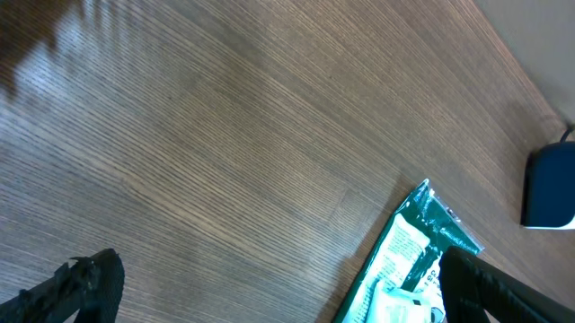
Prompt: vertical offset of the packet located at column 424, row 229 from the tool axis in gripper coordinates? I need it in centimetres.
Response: It's 12.9 centimeters down.

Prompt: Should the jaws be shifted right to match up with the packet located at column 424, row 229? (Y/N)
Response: Y

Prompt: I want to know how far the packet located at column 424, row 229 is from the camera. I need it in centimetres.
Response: 31.0 centimeters, roughly.

